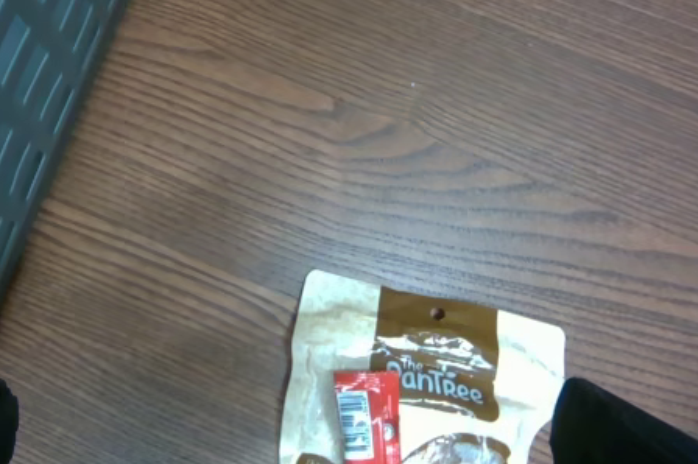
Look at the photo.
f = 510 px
<question>Along the approach vector, what's the offset from the TCP to the red stick pack at x=363, y=430 (centimetres)?</question>
<answer>11.4</answer>
<question>Along the approach vector, what's the offset from the TCP to the snack bag at x=432, y=399 (centimetres)?</question>
<answer>12.8</answer>
<question>With respect to the gripper, is the snack bag at x=432, y=399 located on the left or on the right?</question>
<answer>right</answer>
<question>What lateral and vertical jog brings the TCP onto the line toward the red stick pack at x=363, y=430 (centimetres)? Count left and down as positive.</question>
<answer>-4.4, 13.2</answer>
